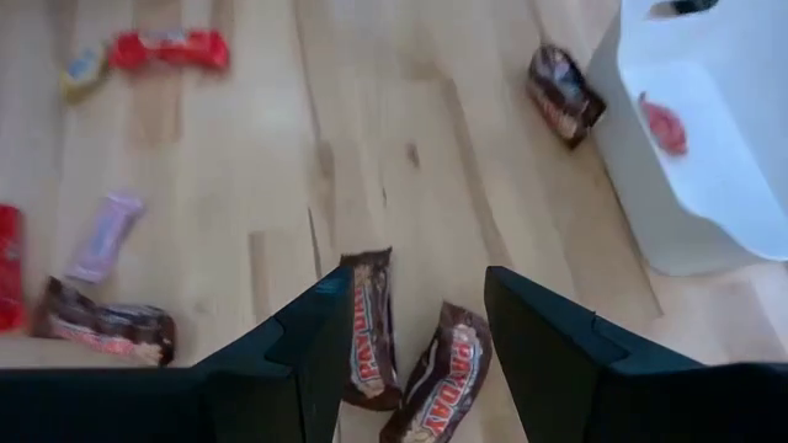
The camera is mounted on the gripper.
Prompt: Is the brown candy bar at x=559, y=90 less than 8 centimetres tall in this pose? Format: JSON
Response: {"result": true}

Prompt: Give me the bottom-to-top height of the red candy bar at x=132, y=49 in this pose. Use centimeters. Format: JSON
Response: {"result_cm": 1.8}

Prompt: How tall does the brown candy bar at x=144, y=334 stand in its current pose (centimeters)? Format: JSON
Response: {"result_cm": 2.5}

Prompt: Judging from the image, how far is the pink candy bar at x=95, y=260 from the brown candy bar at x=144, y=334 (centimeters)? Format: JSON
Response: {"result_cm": 7.5}

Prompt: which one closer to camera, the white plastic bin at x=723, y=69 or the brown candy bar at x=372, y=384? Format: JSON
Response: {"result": "brown candy bar"}

